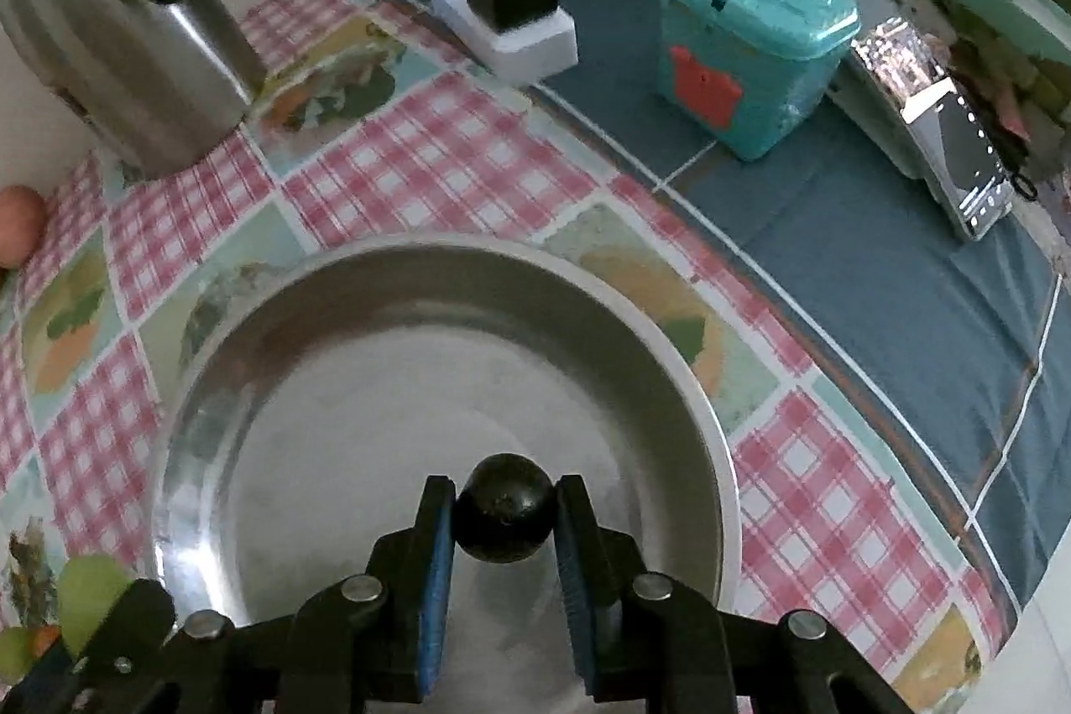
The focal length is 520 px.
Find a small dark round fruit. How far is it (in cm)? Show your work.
Position in the image: (507, 503)
Endpoints: (464, 487), (547, 535)
Size in the image = sqrt((547 - 464)^2 + (535 - 487)^2) = 96 px
Real size ≈ 2.2 cm
Depth = focal length * real size / size in the image = 520 * 2.2 / 96 = 11.9 cm
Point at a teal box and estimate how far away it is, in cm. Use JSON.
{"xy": [759, 34], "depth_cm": 15.5}
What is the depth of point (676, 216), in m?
0.22
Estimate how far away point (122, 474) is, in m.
0.23
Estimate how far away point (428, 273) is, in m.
0.21
